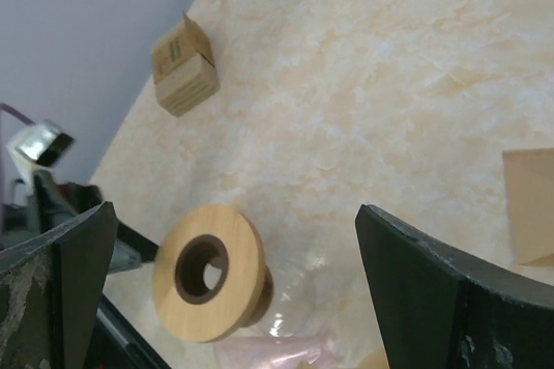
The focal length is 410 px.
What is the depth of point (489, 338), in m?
0.072
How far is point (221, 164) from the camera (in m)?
0.601
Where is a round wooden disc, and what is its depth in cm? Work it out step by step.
Pixel: (215, 235)
Edge pixels: (209, 205), (209, 340)
Apparent size = 340 - 205 = 135 px
Real size ≈ 11.6 cm
Depth = focal length · real size / apparent size = 410 · 11.6 / 135 = 35.2 cm
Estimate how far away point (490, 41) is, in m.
0.444
